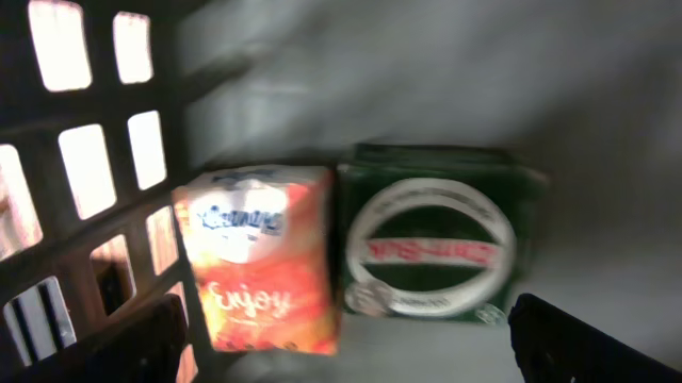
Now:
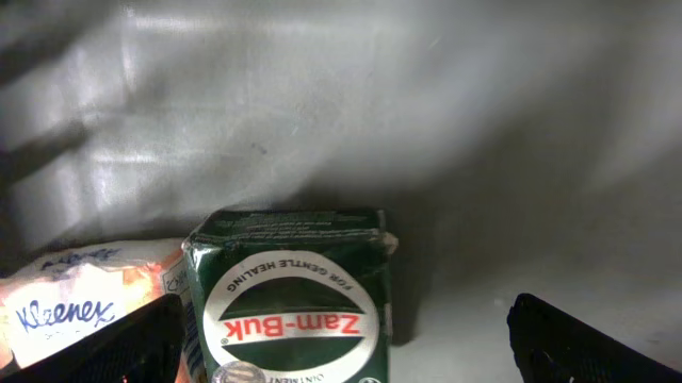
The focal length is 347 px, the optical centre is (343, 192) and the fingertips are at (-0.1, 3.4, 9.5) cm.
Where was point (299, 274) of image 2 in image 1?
[444, 203]
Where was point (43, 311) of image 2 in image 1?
[220, 215]
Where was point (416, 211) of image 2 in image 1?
[545, 157]
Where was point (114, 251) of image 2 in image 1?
[274, 171]
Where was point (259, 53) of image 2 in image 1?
out of view
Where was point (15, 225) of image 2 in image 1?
[185, 142]
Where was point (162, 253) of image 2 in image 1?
[318, 176]
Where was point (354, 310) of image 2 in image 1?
[492, 242]
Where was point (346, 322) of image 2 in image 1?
[481, 253]
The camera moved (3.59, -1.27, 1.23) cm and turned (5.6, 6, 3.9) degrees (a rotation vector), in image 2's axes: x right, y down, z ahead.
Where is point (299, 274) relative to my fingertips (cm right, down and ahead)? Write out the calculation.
Match in image 1: (444, 203)
Lens distortion: small
Without the rotation = (444, 203) rotated by (-5.6, -6, -3.9) degrees = (408, 231)
Parallax in x = 408 - 299 = 109 px
Pixels from centre = 408 - 343 = 65 px
Depth = (focal length * move right - pixels from centre * move ahead) / parallax = (347 * 3.59 - 65 * 1.23) / 109 = (1245.73 - 79.95) / 109 = 1165.78 / 109 = 10.7 cm
Right of the camera = (x - centre x) * depth / focal length = (299 - 343) * 10.7 / 347 = -1.4 cm
Down from the camera = (y - centre y) * depth / focal length = (274 - 192) * 10.7 / 347 = 2.5 cm
Offset = (right, down, depth) - fingertips = (-1.4, 2.5, 10.7) - (-0.1, 3.4, 9.5) = (-1.3, -0.9, 1.2) cm
Would the fingertips close on that exact spot? maybe
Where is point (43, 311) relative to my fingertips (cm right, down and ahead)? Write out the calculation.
Match in image 1: (220, 215)
Lens distortion: small
Without the rotation = (220, 215) rotated by (-5.6, -6, -3.9) degrees = (179, 261)
Parallax in x = 179 - 43 = 136 px
Pixels from centre = 179 - 343 = -164 px
Depth = (focal length * move right - pixels from centre * move ahead) / parallax = (347 * 3.59 - (-164) * 1.23) / 136 = (1245.73 - (-201.72)) / 136 = 1447.45 / 136 = 10.6 cm
Right of the camera ~ -9.3 cm
Down from the camera ~ 3.7 cm
Offset = (right, down, depth) - fingertips = (-9.3, 3.7, 10.6) - (-0.1, 3.4, 9.5) = (-9.2, 0.3, 1.1) cm
Would the fingertips close on that exact spot? no
